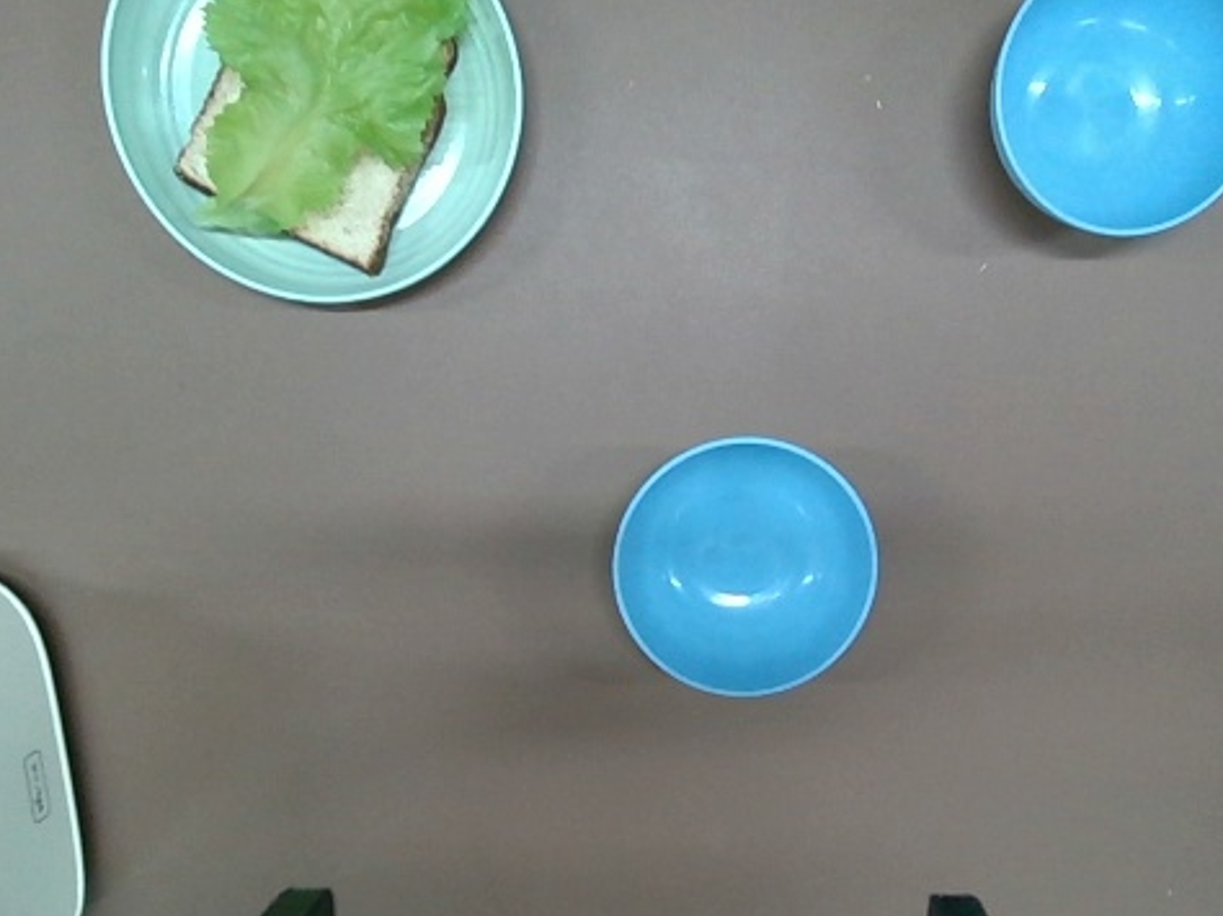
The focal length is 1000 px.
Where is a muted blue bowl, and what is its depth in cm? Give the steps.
Position in the image: (746, 566)
Edges: (612, 567), (878, 567)
Size in the image = 878 - 612 = 266 px
True size ~ 13.5 cm
Depth = focal length * true size / size in the image = 1000 * 13.5 / 266 = 50.8 cm
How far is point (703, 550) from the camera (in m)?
0.542
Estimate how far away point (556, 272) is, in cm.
52.1
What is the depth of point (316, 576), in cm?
54.7
